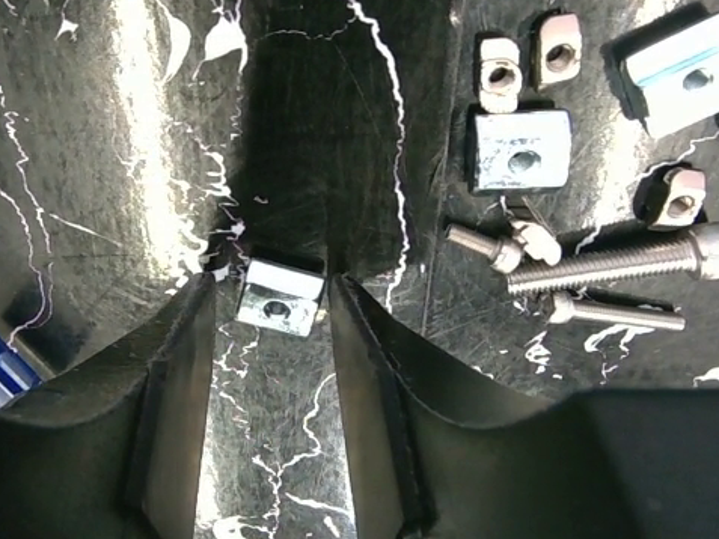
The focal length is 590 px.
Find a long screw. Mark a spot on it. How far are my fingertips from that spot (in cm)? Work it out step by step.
Where the fingertips would meet: at (271, 289), depth ≈ 14.9 cm
Long screw: at (562, 307), depth ≈ 14.3 cm
Forward = object depth - fingertip depth = 14.3 - 14.9 = -0.6 cm
Right of the fingertips ≈ 7.1 cm
Down from the fingertips ≈ 0.4 cm
Total distance = √(forward² + right² + down²) = √((-0.6)² + 7.1² + 0.4²) = 7.1 cm
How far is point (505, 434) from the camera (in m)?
0.042
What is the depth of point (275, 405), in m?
0.172
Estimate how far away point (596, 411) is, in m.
0.033
